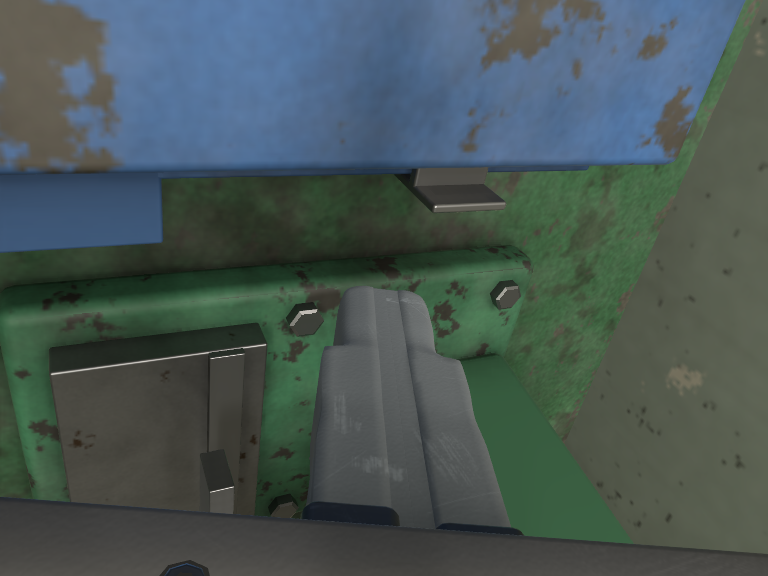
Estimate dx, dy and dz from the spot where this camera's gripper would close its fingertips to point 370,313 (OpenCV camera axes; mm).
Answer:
(-2, -3, -19)

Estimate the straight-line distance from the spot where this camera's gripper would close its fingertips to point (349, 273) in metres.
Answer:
0.200

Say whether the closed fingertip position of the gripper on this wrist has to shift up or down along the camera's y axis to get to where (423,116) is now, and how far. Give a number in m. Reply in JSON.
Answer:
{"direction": "up", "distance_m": 0.053}

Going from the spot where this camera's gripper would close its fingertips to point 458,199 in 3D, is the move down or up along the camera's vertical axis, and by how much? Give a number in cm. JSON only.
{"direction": "up", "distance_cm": 3.5}

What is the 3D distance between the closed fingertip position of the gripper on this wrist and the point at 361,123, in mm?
50

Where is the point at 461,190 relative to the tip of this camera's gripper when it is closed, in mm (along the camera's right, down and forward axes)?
(25, -39, 38)

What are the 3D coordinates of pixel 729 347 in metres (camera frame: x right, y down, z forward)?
(0.355, 0.061, 0.636)

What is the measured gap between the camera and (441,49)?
0.495ft

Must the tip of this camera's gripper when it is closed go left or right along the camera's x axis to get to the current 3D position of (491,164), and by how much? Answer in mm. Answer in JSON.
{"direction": "right", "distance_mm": 32}

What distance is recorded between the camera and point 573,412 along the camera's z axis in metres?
0.582

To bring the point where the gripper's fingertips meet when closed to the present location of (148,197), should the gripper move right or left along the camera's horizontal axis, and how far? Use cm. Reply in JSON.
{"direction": "left", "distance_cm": 6.0}

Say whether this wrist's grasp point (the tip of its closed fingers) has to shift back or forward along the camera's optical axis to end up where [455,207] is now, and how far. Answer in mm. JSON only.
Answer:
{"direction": "forward", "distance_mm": 29}

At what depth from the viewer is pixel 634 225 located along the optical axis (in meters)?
0.466

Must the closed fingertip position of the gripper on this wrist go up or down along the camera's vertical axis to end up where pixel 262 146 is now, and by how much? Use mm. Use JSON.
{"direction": "up", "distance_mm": 42}

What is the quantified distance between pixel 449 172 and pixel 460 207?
0.047 feet

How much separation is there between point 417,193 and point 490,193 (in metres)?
0.024

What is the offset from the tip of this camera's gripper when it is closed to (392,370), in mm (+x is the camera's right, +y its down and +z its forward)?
(3, 7, -37)

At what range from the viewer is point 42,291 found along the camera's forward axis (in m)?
0.292

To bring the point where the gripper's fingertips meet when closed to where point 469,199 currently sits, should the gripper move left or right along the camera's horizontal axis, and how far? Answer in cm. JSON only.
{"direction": "right", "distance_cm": 2.7}
